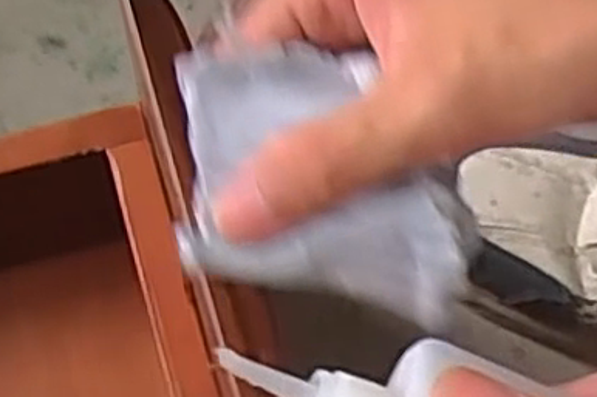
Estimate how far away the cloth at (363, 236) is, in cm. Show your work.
Opposite edges: (179, 234), (479, 234)
Actual size ≈ 7.7 cm
Apparent size = 479 - 179 = 300 px
Focal length ≈ 970 px
Distance = focal length · actual size / apparent size = 970 · 7.7 / 300 = 24.9 cm
